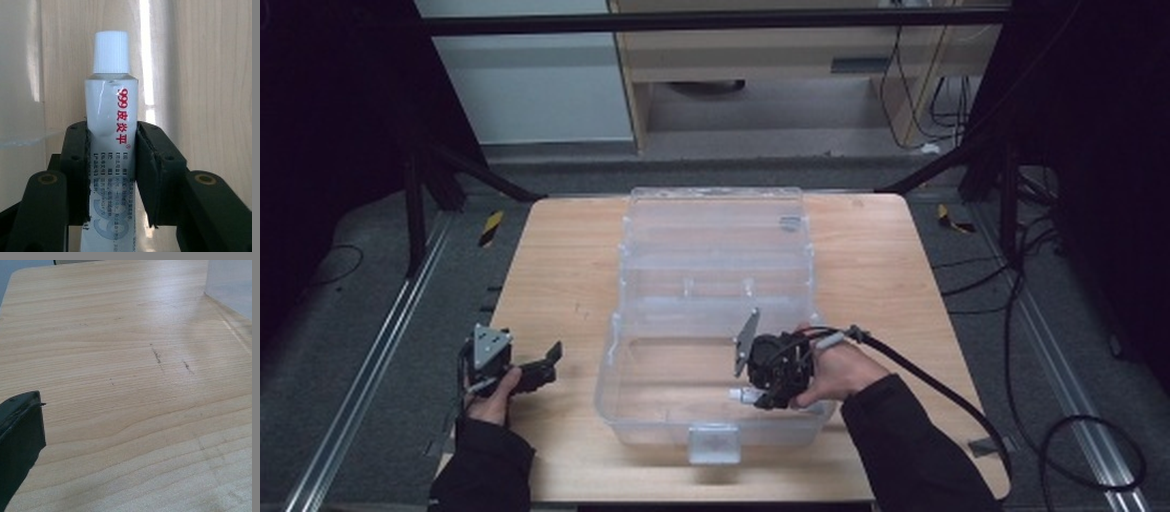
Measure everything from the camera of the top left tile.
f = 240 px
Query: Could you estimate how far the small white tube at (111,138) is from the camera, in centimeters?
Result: Roughly 9.4 cm from the viewpoint.
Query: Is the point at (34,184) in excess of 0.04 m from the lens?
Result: Yep
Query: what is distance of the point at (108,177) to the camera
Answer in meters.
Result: 0.094 m.
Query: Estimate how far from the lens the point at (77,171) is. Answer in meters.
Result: 0.077 m from the camera.
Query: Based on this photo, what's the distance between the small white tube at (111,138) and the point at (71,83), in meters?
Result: ~0.085 m
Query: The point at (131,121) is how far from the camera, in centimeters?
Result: I'd estimate 9.6 cm.
